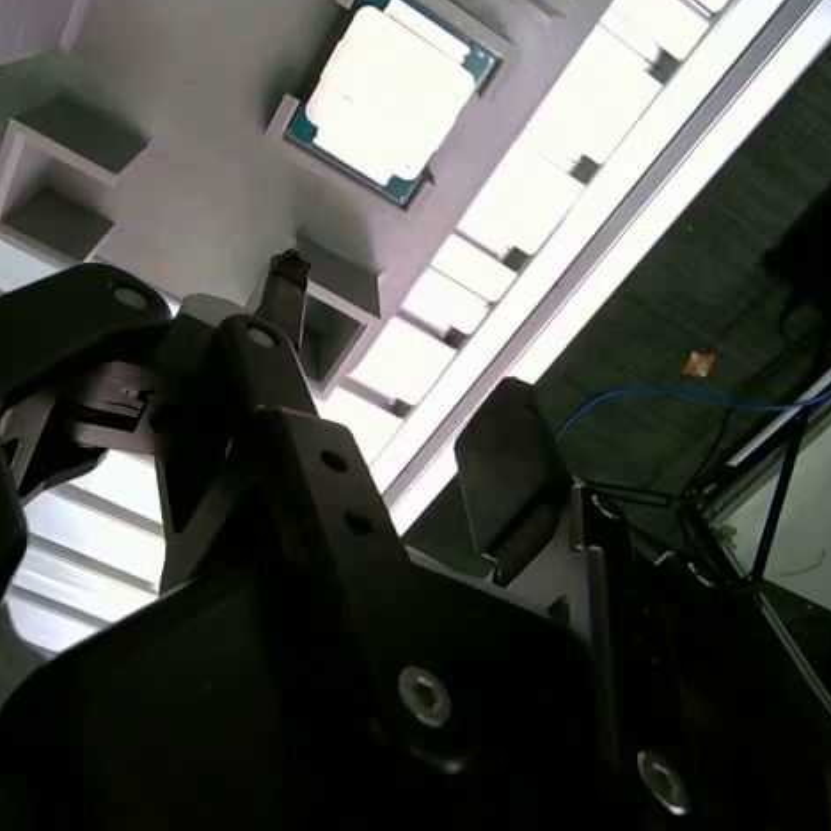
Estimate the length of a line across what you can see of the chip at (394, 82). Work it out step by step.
Actual size ≈ 5.1 cm
Edges: (343, 166), (434, 18)
Size in the image = √((434 - 343)² + (166 - 18)²) = 174 px
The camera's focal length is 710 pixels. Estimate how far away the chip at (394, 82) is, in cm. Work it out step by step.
Distance = focal length × actual size / size in the image = 710 × 5.1 / 174 = 20.8 cm
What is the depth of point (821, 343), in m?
1.138
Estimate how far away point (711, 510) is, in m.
1.227
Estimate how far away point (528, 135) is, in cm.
24.2
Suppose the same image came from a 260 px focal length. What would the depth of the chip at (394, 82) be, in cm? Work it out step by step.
Distance = focal length × actual size / size in the image = 260 × 5.1 / 174 = 7.6 cm
